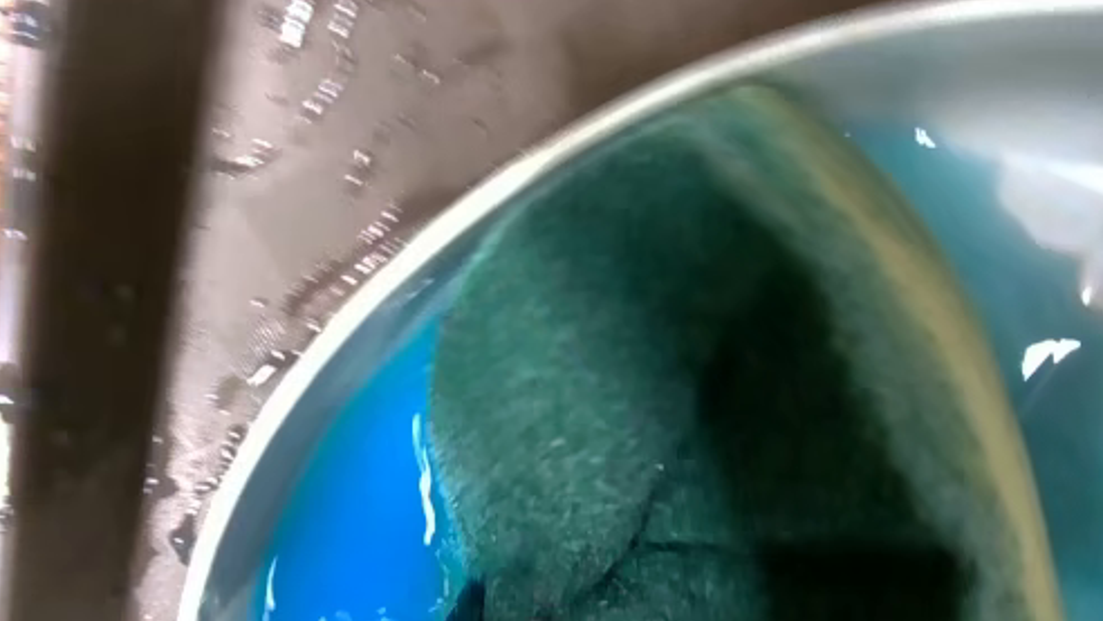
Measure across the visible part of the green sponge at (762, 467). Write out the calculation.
Physical size ≈ 7.1 cm
Opposite edges: (469, 560), (1001, 392)
Size in the image = √((1001 − 469)² + (560 − 392)²) = 558 px
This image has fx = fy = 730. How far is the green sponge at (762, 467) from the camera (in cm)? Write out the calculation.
Depth = focal length × physical size ÷ size in the image = 730 × 7.1 ÷ 558 = 9.3 cm
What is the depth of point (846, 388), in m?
0.084
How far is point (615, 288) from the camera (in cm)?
8.4
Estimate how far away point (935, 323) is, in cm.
8.6
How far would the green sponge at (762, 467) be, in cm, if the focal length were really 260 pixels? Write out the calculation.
Depth = focal length × physical size ÷ size in the image = 260 × 7.1 ÷ 558 = 3.3 cm
